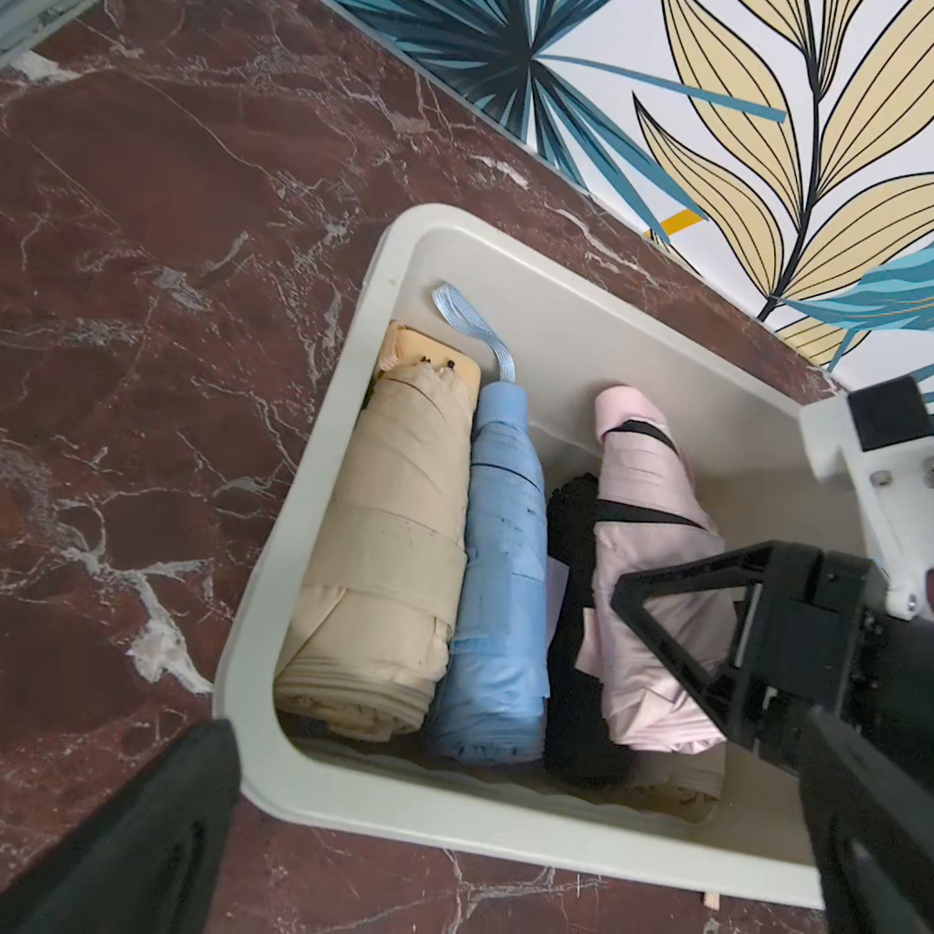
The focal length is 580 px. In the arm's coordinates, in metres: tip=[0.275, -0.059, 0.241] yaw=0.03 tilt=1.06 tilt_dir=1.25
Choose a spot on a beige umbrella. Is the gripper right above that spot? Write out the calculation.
Beige umbrella: at (383, 551)
Where the gripper would land: (249, 744)
Error right in the image ~ 0.018 m
Error up in the image ~ 0.061 m
Image right, in the arm's axes = (cos(yaw), sin(yaw)) = (cos(0.03), sin(0.03)) = (1.000, 0.030)
Image up, in the arm's axes = (-sin(yaw), cos(yaw)) = (-0.030, 1.000)
Move = error right * image right + error up * image up = 0.018 * (1.000, 0.030) + 0.061 * (-0.030, 1.000) = (0.016, 0.062) m
Goal = tip + move = (0.275, -0.059) + (0.016, 0.062) = (0.291, 0.003) m
Length of the move = sqrt(0.016**2 + 0.062**2) = 0.064 m
Lined up (within 0.02 m)? 0.064 >= 0.02, so no
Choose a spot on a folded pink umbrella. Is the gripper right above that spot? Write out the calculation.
Folded pink umbrella: at (644, 542)
Where the gripper would land: (249, 744)
Error right in the image ~ 0.138 m
Error up in the image ~ 0.079 m
Image right, in the arm's axes = (cos(yaw), sin(yaw)) = (cos(0.03), sin(0.03)) = (1.000, 0.030)
Image up, in the arm's axes = (-sin(yaw), cos(yaw)) = (-0.030, 1.000)
Move = error right * image right + error up * image up = 0.138 * (1.000, 0.030) + 0.079 * (-0.030, 1.000) = (0.136, 0.083) m
Goal = tip + move = (0.275, -0.059) + (0.136, 0.083) = (0.411, 0.024) m
Length of the move = sqrt(0.136**2 + 0.083**2) = 0.159 m
Lined up (within 0.02 m)? 0.159 >= 0.02, so no
